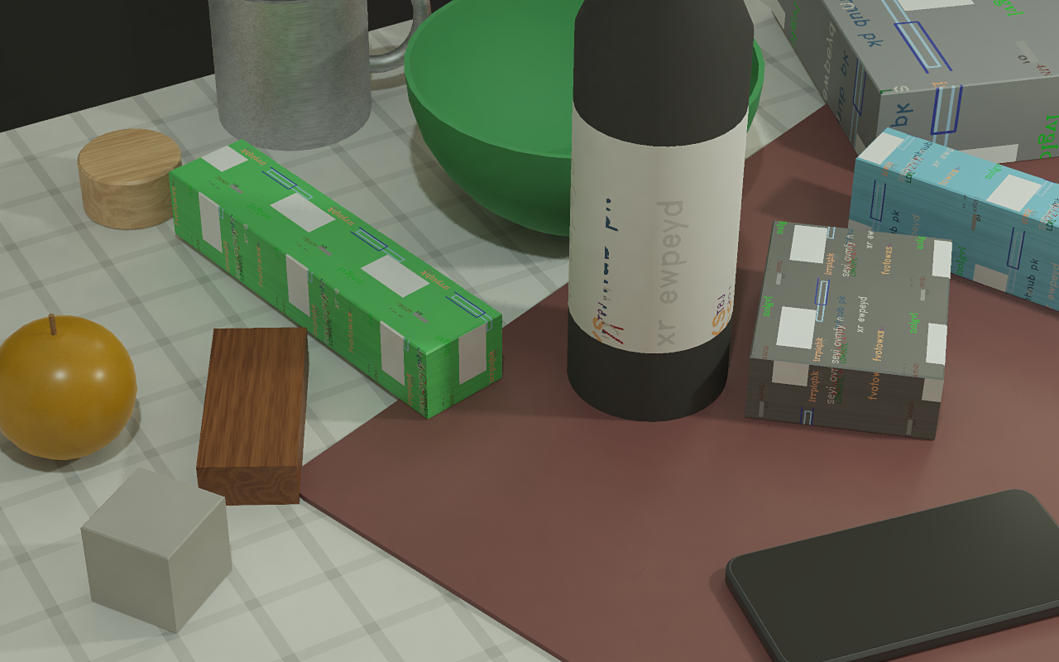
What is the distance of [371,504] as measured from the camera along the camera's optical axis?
99.1 centimetres

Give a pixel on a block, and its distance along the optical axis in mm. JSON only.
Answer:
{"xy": [157, 549], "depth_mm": 909}

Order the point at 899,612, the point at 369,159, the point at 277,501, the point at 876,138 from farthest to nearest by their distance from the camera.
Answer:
the point at 369,159 → the point at 876,138 → the point at 277,501 → the point at 899,612

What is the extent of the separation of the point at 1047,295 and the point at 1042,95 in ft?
0.449

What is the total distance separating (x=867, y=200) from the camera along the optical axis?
1.136 m

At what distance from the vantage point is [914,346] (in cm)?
102.4

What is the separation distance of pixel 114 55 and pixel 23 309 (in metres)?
0.394

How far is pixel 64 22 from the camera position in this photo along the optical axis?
1431 mm

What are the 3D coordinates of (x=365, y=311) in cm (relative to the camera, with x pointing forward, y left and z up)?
(103.9, 7.6, 0.9)

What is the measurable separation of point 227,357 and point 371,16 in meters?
0.559

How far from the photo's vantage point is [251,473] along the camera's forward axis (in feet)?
3.225

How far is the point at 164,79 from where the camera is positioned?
1492 mm

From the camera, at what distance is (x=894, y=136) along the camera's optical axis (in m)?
1.141

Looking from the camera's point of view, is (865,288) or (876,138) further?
(876,138)

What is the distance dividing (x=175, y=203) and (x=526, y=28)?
21.7 centimetres

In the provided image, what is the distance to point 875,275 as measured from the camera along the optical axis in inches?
42.03

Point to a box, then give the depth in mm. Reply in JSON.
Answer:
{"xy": [338, 277], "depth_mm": 1059}

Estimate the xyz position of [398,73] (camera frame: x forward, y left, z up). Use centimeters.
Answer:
(128.6, 7.5, 14.7)

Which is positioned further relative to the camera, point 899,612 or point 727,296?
point 727,296
